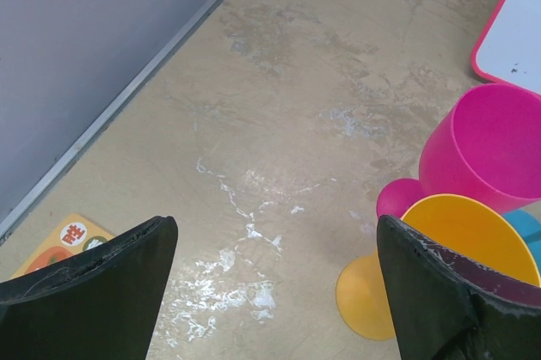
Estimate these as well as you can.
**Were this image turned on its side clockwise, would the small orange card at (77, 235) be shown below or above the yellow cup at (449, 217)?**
above

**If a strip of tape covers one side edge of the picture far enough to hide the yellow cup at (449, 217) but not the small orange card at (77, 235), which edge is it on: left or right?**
right

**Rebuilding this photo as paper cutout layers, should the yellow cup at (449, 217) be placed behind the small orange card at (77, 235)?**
no

